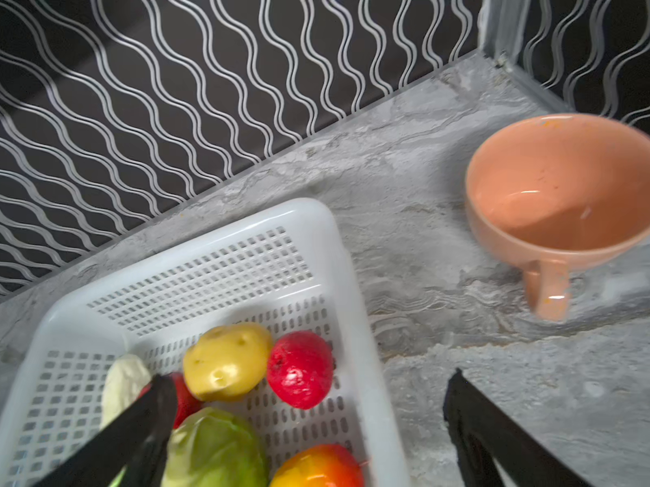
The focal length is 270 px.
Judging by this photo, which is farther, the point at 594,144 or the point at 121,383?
the point at 121,383

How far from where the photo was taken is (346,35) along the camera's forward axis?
1.207 ft

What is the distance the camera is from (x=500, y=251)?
0.218 meters

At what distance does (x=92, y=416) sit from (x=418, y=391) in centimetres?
34.5

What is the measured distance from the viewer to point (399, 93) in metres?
0.425

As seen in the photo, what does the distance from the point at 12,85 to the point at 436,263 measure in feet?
1.778

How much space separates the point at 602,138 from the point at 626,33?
0.155m

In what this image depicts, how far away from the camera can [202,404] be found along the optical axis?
0.282 meters

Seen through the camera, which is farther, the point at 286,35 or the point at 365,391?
the point at 286,35

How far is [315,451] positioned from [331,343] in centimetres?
8.8

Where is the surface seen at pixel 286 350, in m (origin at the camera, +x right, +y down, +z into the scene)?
(-0.034, 0.086, 0.235)

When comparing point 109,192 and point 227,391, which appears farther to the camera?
point 109,192

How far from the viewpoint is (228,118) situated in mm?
413

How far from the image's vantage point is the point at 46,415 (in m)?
0.262

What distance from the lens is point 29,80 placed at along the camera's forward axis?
313 mm

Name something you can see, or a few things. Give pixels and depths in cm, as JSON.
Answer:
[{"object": "empty peach-coloured cup", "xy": [568, 235], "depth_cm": 24.9}]

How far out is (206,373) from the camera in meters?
0.256

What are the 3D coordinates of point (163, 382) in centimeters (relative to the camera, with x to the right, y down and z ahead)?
(-5.1, 4.1, 8.4)
